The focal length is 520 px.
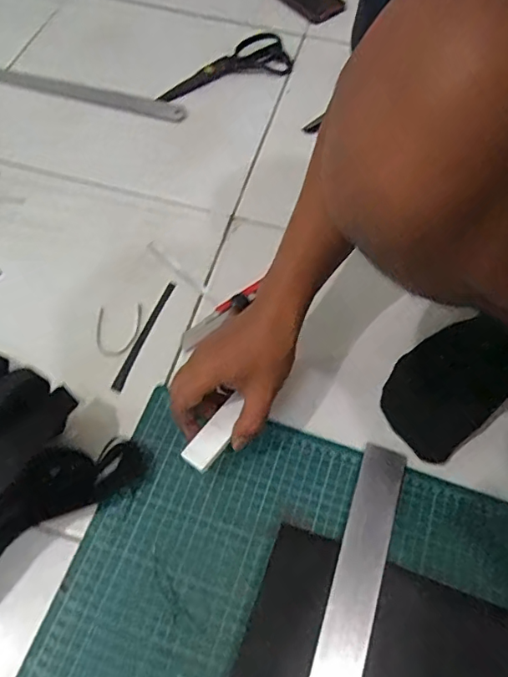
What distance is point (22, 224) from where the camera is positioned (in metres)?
0.618

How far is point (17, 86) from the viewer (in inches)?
28.50

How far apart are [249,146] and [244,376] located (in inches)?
15.03

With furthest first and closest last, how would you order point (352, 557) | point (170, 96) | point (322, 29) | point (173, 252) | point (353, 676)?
point (322, 29) → point (170, 96) → point (173, 252) → point (352, 557) → point (353, 676)

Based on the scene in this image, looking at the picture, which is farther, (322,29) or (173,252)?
(322,29)

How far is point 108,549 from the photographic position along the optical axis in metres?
0.451

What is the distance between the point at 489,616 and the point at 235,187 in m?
0.538

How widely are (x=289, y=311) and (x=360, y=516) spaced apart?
0.196m

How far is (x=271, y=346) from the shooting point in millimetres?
443

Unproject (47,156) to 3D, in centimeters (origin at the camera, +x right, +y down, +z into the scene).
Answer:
(-26.8, -23.5, 67.3)

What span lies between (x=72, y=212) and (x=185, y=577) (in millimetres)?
438

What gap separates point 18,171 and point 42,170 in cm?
3.1

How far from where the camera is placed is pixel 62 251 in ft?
2.009

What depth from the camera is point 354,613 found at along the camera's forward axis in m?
0.426

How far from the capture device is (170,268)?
600mm

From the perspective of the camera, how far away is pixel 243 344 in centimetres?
43.9

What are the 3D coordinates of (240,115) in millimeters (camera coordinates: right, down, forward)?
(-19, -306, 715)

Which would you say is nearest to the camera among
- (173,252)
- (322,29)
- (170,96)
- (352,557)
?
(352,557)

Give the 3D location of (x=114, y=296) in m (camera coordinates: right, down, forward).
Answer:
(-0.157, -0.047, 0.583)

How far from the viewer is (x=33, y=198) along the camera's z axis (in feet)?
2.095

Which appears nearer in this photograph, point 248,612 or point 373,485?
point 248,612

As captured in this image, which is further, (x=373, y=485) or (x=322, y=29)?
(x=322, y=29)

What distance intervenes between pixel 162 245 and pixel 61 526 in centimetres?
32.7
